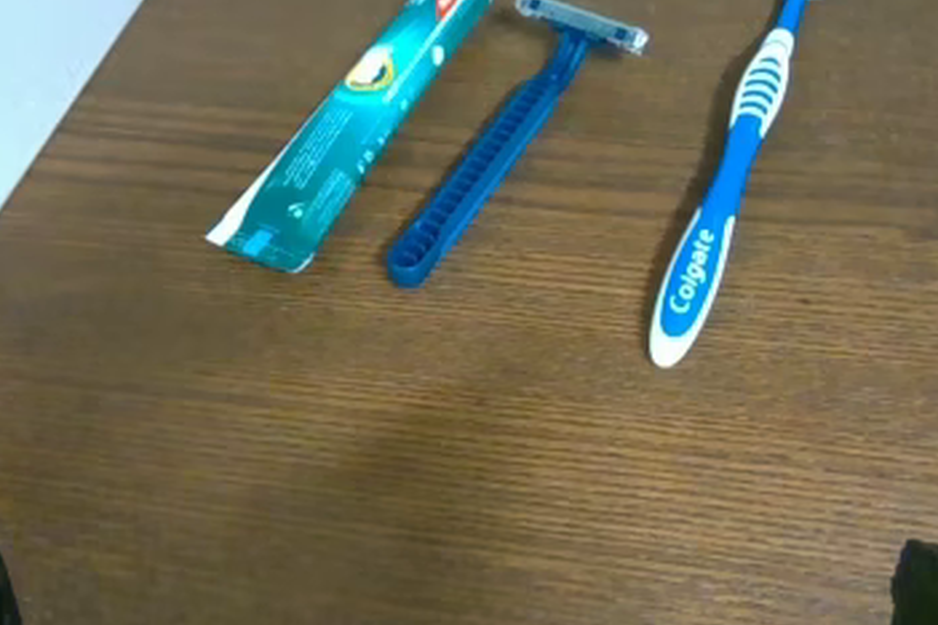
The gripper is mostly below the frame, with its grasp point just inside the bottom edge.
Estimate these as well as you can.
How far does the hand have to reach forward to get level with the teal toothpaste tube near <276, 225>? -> 158 millimetres
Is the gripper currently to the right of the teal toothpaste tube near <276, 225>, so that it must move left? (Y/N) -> Y
